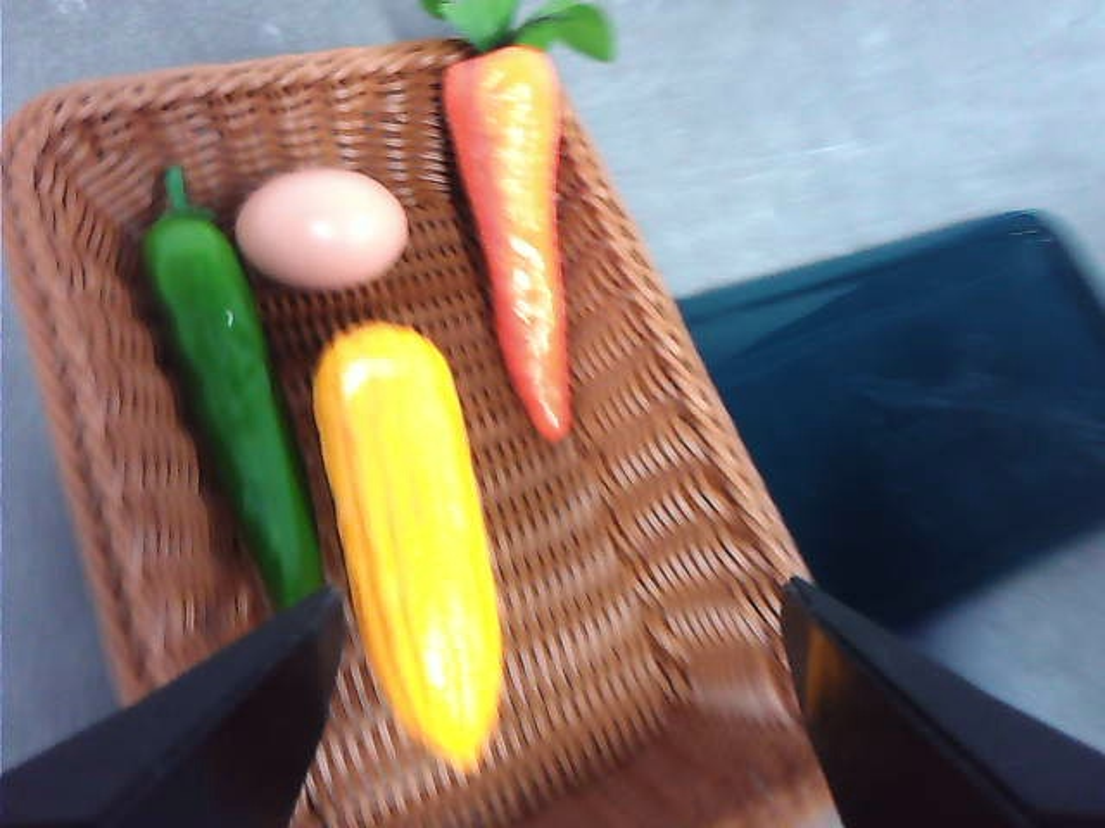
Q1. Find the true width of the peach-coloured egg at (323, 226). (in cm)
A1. About 4.3 centimetres.

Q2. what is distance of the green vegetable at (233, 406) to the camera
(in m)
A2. About 0.259 metres.

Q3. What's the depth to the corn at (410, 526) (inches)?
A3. About 9.5 inches.

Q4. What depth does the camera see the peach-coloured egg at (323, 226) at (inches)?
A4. About 11.0 inches.

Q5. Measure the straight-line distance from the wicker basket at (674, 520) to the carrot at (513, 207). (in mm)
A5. About 128 millimetres.

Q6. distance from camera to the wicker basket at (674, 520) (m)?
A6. About 0.283 metres.

